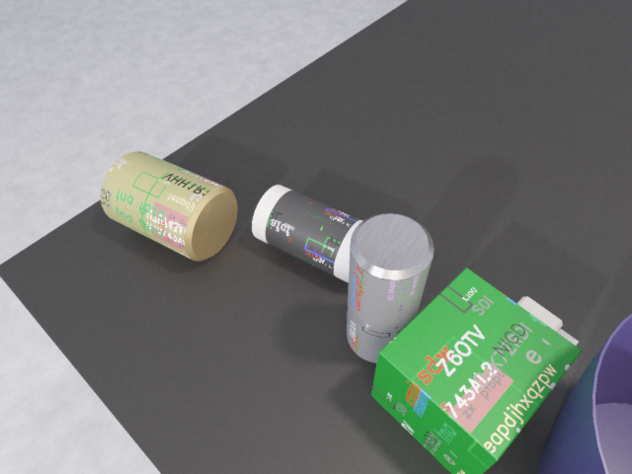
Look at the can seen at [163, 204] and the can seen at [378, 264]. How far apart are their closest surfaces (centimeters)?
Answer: 14.5
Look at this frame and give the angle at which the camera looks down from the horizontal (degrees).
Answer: 52
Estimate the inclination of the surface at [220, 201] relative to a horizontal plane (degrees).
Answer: 90
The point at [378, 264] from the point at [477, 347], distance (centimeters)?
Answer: 8.9
